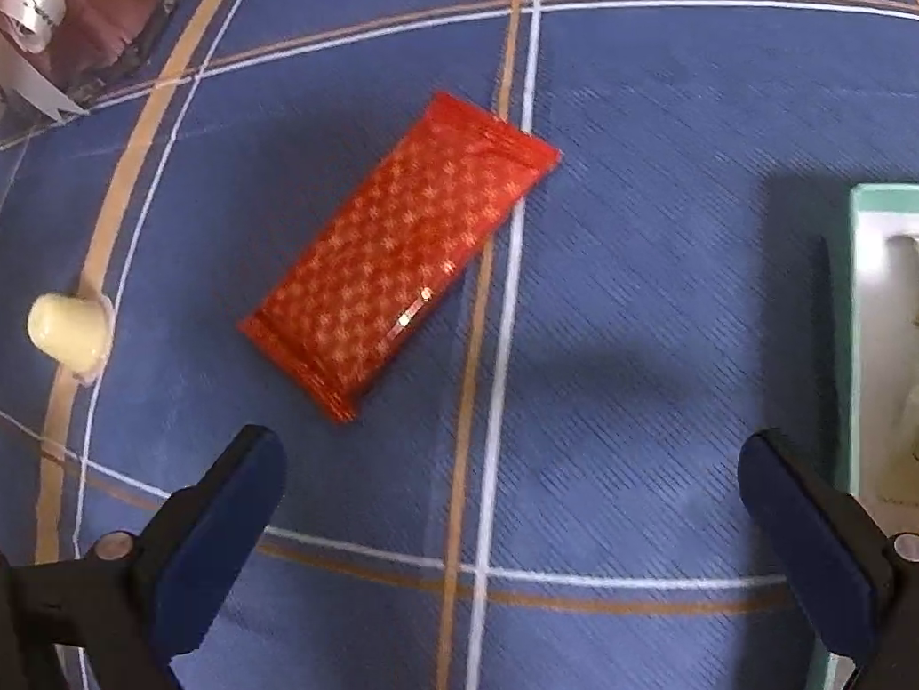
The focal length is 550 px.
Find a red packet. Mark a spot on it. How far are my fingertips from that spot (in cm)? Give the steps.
Where the fingertips would meet: at (511, 419), depth: about 12.9 cm
Red packet: at (451, 182), depth: about 19.0 cm
Forward = object depth - fingertip depth = 19.0 - 12.9 = 6.1 cm
Right of the fingertips: about -2.1 cm
Down from the fingertips: about -6.7 cm
Distance = sqrt(forward^2 + right^2 + down^2) = sqrt(6.1^2 + (-2.1)^2 + (-6.7)^2) = 9.3 cm
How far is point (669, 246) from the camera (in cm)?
17.3
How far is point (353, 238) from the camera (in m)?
0.190
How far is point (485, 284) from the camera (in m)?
0.182
